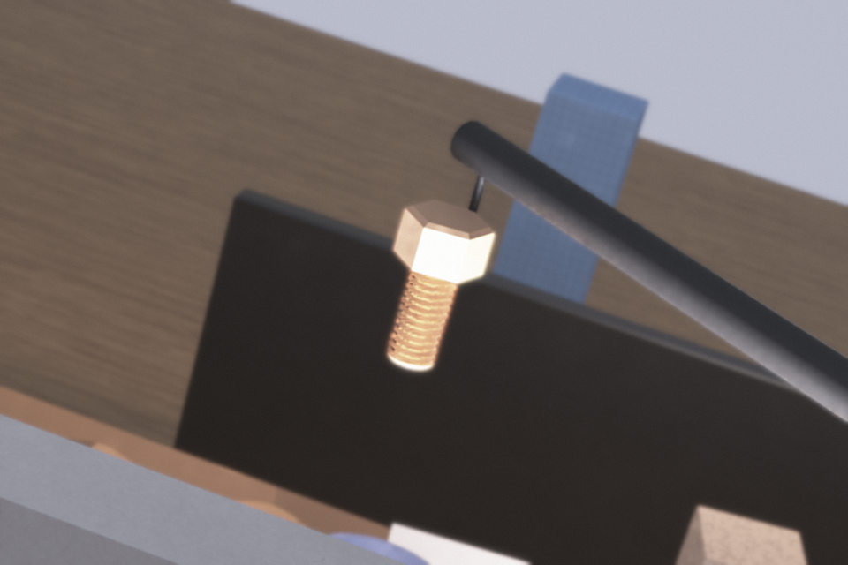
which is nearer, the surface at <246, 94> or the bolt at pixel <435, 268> The bolt at pixel <435, 268>
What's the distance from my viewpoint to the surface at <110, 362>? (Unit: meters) 3.39 m
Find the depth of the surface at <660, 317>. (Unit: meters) 4.28 m
